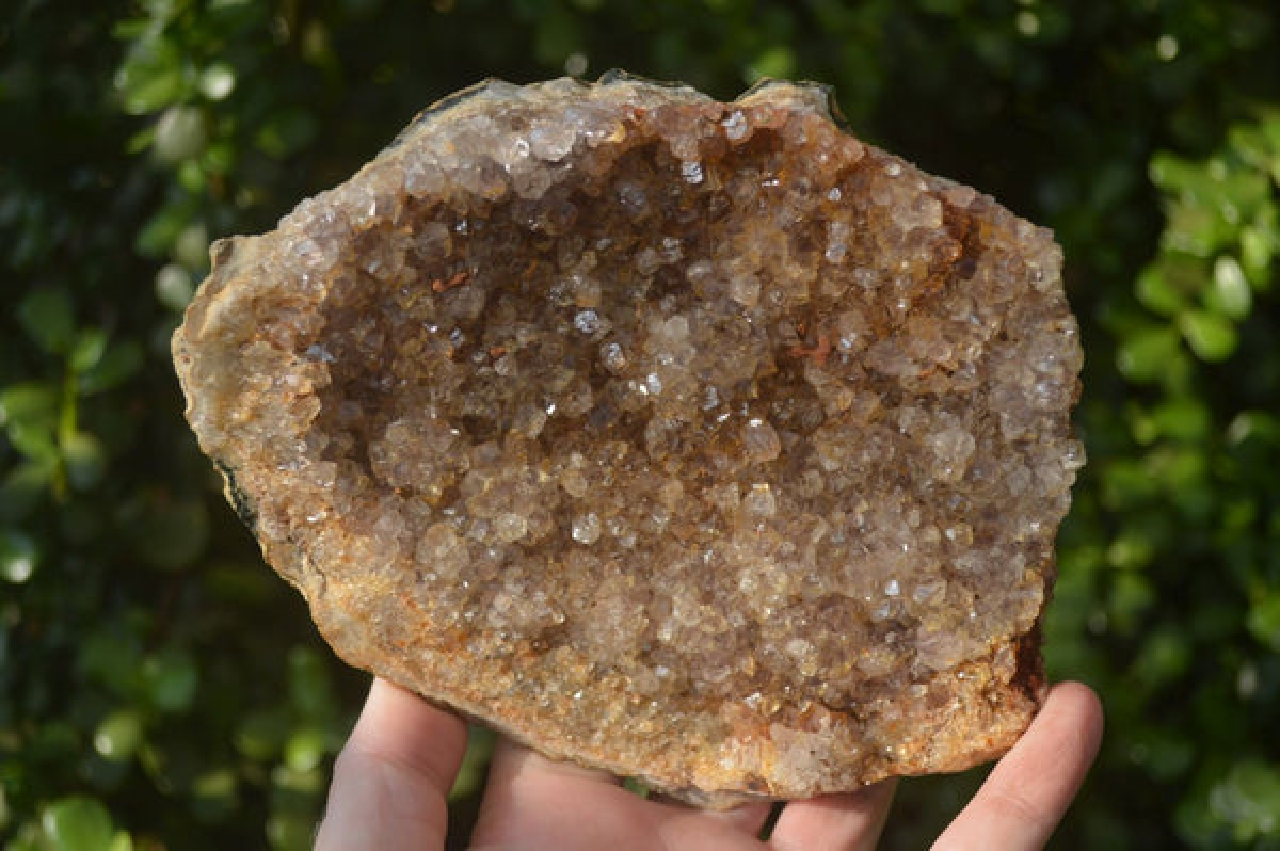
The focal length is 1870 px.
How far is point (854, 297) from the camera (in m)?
0.318
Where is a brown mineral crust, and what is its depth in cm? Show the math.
Location: (660, 436)
Edge pixels: (193, 308), (1050, 544)
Span in the image = √((1050 − 193)² + (544 − 308)²) = 889 px
Physical span ≈ 15.0 cm
Depth = focal length × physical span ÷ span in the image = 1870 × 15.0 ÷ 889 = 31.6 cm
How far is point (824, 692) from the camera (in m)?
0.322
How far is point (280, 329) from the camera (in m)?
0.301
